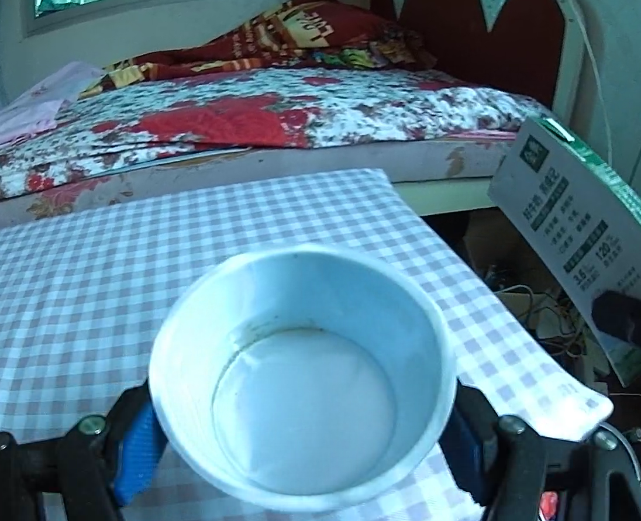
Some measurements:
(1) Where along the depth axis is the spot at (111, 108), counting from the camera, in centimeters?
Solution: Approximately 73.8 cm.
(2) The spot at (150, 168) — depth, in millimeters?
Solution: Approximately 558 mm.
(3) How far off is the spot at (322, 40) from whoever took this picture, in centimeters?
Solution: Approximately 122.7 cm.
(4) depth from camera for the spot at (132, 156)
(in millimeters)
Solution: Approximately 546 mm.
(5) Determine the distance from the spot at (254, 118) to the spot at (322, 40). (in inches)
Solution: Approximately 34.2 in.
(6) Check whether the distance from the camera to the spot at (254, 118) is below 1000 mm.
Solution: Yes.
